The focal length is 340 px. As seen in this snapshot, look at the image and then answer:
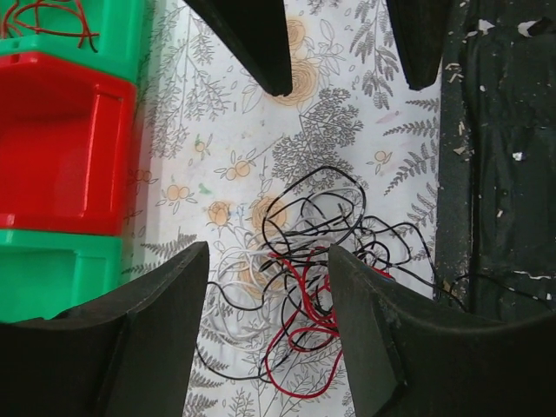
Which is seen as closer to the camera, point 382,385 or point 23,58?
point 382,385

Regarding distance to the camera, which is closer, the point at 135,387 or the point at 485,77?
the point at 135,387

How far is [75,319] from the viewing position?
2.62 inches

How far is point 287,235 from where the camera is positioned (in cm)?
24.7

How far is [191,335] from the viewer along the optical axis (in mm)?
118

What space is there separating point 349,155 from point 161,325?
0.636 feet

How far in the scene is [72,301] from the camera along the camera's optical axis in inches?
9.07

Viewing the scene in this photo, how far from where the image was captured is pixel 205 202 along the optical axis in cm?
26.7

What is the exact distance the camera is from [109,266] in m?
0.243

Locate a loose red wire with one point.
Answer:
(52,17)

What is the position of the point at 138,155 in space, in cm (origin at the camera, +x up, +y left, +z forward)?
(4.8, 11.3, 28.9)

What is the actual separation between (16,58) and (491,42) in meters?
0.330

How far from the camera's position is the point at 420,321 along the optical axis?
6.8 cm

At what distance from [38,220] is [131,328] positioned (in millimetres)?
197

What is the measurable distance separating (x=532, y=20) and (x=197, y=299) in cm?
28.4

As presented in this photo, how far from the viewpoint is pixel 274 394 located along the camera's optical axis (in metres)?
0.233

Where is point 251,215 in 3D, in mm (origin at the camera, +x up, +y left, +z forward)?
(-3, 15, 257)

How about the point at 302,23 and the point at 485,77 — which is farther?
the point at 302,23
